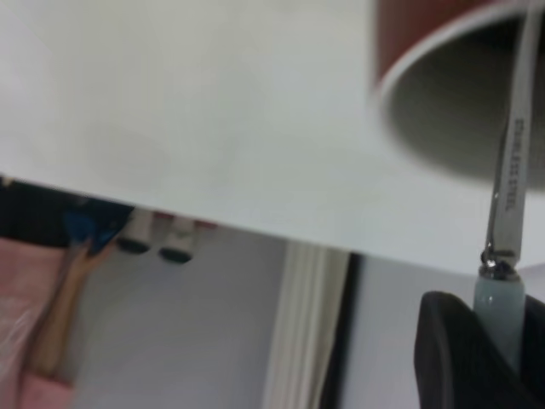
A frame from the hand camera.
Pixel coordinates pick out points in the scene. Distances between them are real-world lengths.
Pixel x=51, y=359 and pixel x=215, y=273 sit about 51 centimeters from each other.
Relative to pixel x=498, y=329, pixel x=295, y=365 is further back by 111 centimeters.
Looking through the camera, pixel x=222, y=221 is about 62 centimeters away.
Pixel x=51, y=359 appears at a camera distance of 147 centimeters.
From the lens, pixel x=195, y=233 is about 157 centimeters away.
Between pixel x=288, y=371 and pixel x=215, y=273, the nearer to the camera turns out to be pixel x=288, y=371.
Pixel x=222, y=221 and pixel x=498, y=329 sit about 53 centimeters from each other.
